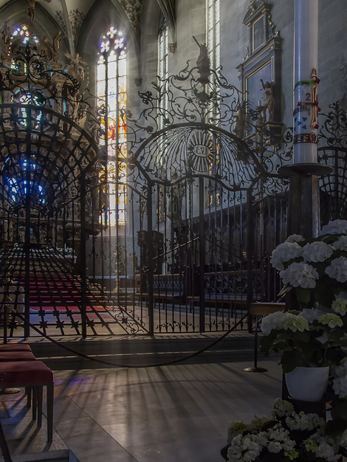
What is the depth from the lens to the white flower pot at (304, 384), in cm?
226.6
